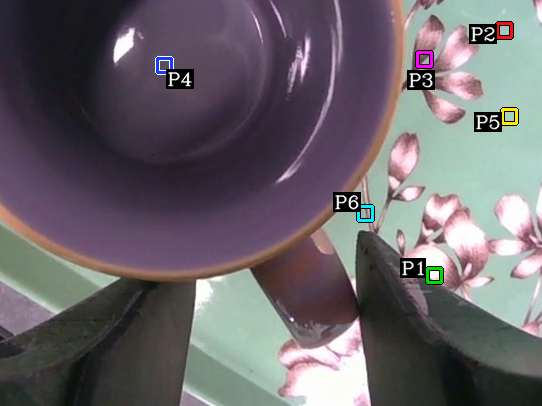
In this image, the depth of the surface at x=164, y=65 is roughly 11.4cm.
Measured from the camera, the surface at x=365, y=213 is 23.4cm away.
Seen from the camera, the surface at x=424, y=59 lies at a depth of 22.3cm.
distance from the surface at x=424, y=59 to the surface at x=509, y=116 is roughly 4.9cm
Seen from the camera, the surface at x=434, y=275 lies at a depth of 24.7cm.
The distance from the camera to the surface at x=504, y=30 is 22.7cm.
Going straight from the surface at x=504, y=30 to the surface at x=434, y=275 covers 11.2cm.
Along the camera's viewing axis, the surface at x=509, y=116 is 23.7cm out.
